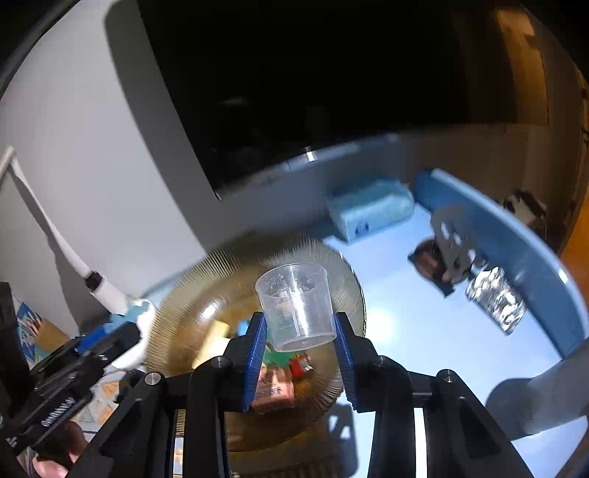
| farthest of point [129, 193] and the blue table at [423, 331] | Point [129, 193] |
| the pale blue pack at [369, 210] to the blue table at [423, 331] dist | 196 mm |
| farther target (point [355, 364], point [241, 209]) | Point [241, 209] |
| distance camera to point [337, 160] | 351 mm |
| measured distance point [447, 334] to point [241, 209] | 352 mm |
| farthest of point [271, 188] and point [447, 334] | Point [271, 188] |
